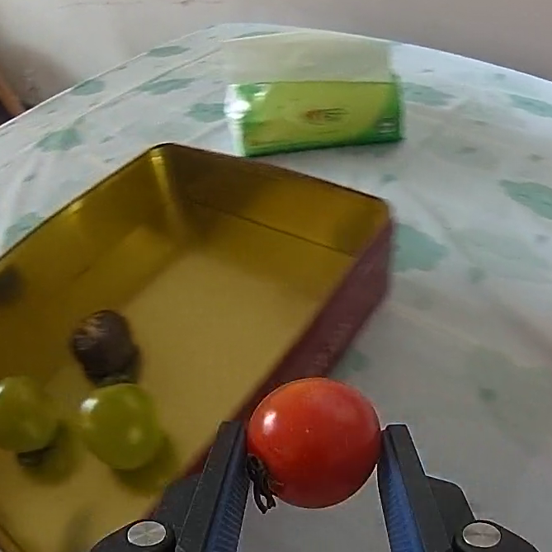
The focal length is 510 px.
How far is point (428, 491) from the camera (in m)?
0.09
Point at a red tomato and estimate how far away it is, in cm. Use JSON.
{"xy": [315, 433], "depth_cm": 10.5}
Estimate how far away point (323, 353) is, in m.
0.22
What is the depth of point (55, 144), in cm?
44.9
